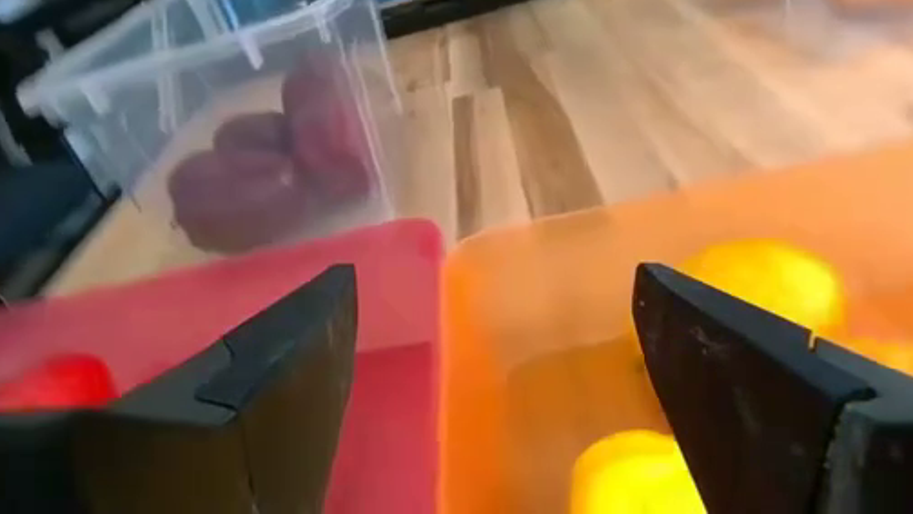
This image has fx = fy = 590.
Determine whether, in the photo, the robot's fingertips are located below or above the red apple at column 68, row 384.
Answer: Above
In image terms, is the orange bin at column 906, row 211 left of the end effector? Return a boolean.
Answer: False
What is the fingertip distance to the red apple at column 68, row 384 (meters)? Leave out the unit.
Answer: 0.226
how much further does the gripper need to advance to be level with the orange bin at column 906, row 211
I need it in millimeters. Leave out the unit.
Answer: 116
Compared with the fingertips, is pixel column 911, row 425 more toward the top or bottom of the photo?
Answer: Bottom
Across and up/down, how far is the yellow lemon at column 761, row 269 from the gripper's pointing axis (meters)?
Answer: right: 0.096, then down: 0.042
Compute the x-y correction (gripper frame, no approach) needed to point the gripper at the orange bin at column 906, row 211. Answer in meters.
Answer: right: 0.167, then down: 0.033
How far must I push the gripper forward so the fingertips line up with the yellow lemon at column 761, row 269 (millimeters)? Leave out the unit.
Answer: 86
